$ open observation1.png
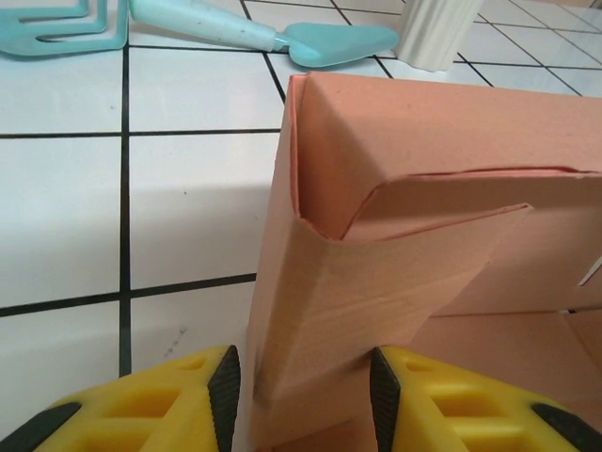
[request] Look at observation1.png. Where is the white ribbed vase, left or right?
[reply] right
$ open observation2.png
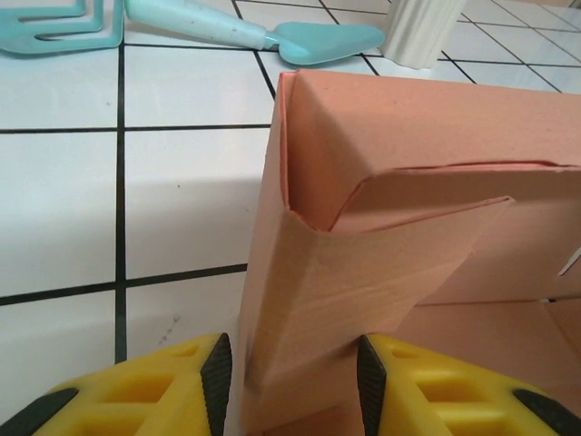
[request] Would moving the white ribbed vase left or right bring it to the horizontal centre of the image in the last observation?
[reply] left
